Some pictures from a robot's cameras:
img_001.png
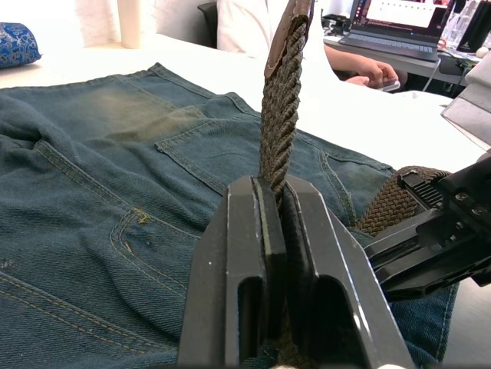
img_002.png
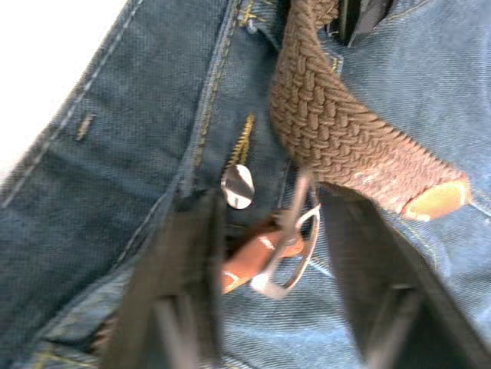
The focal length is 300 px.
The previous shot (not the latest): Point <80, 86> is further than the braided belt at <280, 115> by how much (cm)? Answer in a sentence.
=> Compared with the braided belt at <280, 115>, point <80, 86> is farther from the lens by 34.7 centimetres.
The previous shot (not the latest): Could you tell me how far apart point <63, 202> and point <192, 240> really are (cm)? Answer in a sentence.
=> The vector from point <63, 202> to point <192, 240> has a length of 11.1 centimetres.
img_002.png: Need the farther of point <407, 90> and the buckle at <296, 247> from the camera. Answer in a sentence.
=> Between point <407, 90> and the buckle at <296, 247>, the one lying at greater depth is point <407, 90>.
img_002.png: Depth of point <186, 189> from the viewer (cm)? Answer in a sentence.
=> The estimated depth of point <186, 189> from the camera is 10.0 centimetres.
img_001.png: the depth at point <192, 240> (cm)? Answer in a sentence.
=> The distance between the lens and point <192, 240> is 21.6 centimetres.
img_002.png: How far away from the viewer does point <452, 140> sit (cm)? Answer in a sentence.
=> The camera depth at point <452, 140> is 16.6 centimetres.
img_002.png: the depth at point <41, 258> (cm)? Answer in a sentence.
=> Measured from the camera, point <41, 258> is 8.1 centimetres away.
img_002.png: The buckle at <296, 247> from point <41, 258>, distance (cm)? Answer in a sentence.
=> The 3D distance between the buckle at <296, 247> and point <41, 258> comes to 7.8 centimetres.
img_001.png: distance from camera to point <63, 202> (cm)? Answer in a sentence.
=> Relative to the camera, point <63, 202> sits at a depth of 23.5 centimetres.
